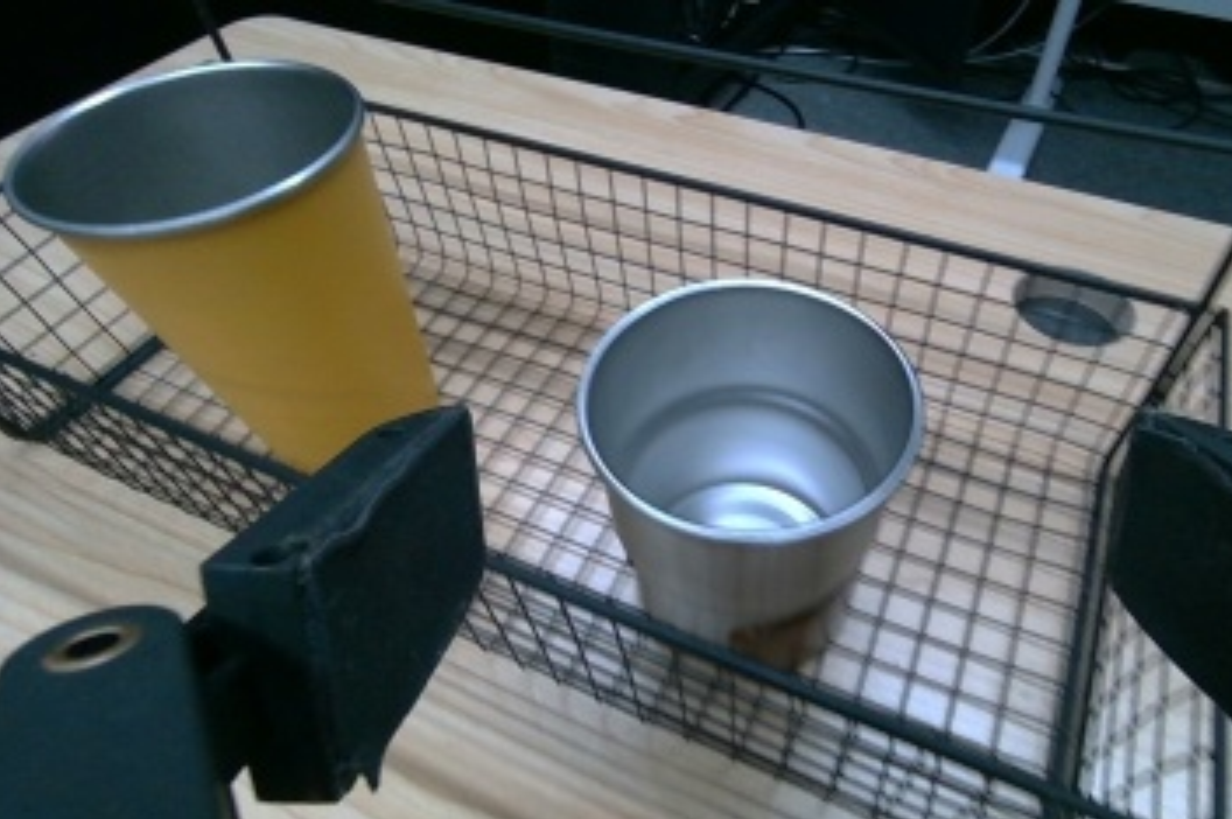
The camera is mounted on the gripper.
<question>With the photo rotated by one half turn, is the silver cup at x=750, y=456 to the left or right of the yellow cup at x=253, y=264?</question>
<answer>left</answer>
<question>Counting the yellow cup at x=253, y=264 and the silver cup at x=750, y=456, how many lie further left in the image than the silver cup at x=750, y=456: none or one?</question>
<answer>one</answer>
